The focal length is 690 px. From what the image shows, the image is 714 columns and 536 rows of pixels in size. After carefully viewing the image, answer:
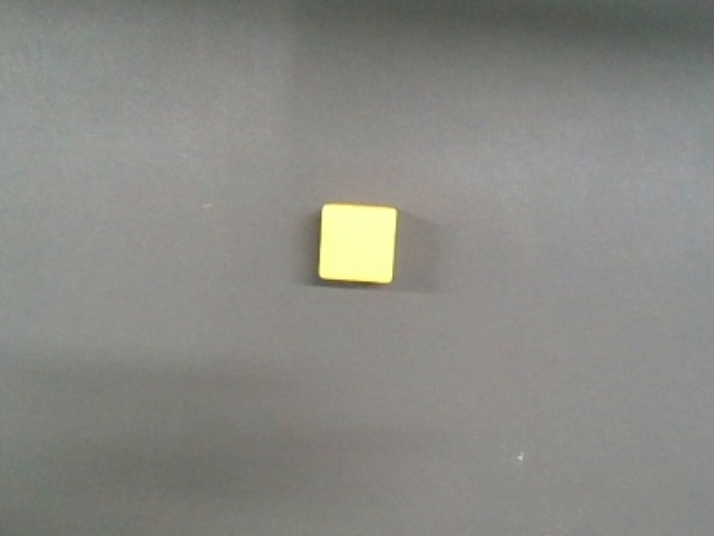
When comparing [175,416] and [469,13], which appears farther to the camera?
[175,416]

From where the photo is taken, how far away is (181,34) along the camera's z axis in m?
0.512

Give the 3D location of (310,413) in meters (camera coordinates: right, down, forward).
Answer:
(-0.037, 0.115, 0.534)

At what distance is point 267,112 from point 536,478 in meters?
0.351

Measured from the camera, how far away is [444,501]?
536 millimetres

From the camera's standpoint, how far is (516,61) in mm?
505

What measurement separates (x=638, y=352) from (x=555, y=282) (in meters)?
0.086

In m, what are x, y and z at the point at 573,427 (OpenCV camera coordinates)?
(0.170, 0.125, 0.527)

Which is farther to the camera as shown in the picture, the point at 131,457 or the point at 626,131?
the point at 131,457

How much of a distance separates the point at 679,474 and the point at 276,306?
345 millimetres

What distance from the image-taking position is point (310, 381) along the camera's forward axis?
0.531 meters

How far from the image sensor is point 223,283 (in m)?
0.527

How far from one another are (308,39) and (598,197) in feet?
0.792

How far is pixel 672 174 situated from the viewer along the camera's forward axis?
0.508 meters

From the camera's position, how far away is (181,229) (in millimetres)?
524

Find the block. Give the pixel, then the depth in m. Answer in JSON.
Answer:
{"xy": [361, 243], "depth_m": 0.475}

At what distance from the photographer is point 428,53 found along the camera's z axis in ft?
1.663
